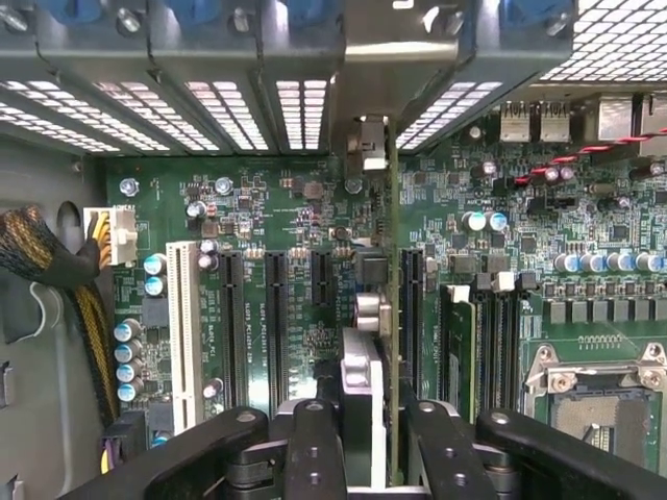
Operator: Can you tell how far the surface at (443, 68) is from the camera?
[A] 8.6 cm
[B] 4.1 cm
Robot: [A]
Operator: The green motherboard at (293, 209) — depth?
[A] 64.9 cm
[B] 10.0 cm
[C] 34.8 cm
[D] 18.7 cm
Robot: [D]
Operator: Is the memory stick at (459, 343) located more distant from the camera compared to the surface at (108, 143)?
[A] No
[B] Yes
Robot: [B]
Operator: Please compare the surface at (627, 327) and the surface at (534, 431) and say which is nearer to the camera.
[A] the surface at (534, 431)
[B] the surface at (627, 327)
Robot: [A]
